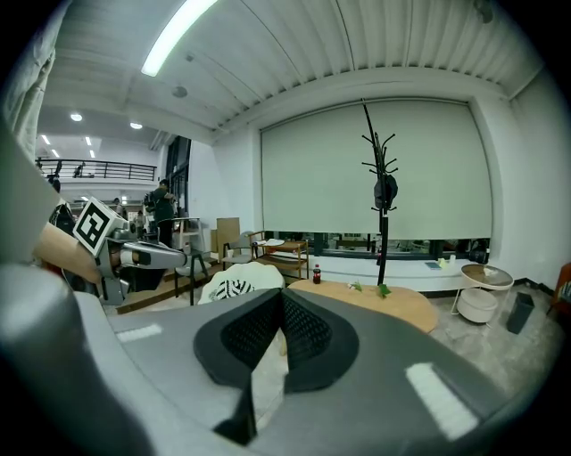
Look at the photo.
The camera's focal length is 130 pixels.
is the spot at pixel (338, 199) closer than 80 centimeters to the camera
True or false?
False

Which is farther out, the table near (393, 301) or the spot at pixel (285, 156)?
The spot at pixel (285, 156)

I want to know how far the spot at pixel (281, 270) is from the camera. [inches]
70 inches

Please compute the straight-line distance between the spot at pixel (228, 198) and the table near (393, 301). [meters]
2.53 meters

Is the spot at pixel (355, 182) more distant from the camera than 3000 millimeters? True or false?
False

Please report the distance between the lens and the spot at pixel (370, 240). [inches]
79 inches

